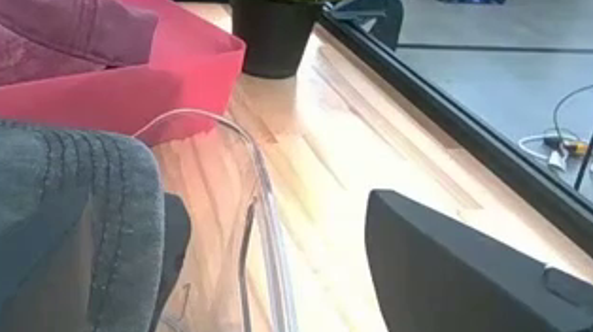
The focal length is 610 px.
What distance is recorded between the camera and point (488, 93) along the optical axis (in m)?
3.200

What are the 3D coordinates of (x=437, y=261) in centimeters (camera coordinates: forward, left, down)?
(8.9, -1.8, 1.3)

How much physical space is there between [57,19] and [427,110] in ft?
1.127

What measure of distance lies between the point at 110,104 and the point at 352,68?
1.036 feet

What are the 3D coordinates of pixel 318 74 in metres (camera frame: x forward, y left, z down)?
(0.610, -0.019, -0.091)

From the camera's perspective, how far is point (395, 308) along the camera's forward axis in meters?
0.101

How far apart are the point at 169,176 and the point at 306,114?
16.3cm

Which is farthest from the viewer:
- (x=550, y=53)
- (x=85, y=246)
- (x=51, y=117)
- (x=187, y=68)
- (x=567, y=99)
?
(x=550, y=53)

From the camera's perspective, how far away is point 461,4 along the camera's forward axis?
4.556m

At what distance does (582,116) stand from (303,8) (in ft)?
9.582

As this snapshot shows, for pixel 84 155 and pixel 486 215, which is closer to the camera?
pixel 84 155

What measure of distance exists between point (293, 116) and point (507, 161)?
0.542 ft

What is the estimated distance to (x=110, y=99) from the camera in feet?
1.249

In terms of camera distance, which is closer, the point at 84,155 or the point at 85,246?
the point at 85,246

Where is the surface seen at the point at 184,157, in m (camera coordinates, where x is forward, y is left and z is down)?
(0.430, 0.081, -0.006)

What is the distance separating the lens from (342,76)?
61.6cm

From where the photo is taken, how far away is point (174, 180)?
405 mm

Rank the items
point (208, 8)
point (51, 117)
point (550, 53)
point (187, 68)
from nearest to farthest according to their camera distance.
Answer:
point (51, 117)
point (187, 68)
point (208, 8)
point (550, 53)

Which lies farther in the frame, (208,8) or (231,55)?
(208,8)

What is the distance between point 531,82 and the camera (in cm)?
343.1

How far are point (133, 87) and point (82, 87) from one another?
3.8 cm

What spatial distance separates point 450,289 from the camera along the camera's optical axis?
8.6 centimetres

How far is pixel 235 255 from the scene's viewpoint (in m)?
0.356
